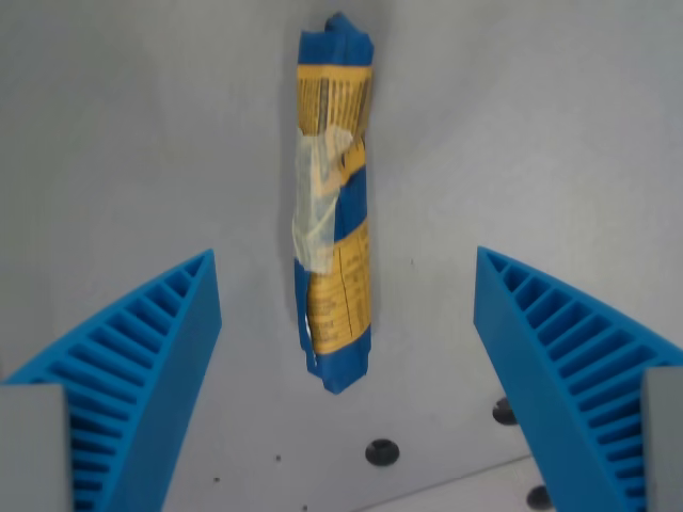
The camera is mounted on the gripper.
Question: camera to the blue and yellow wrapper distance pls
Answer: 271 millimeters.

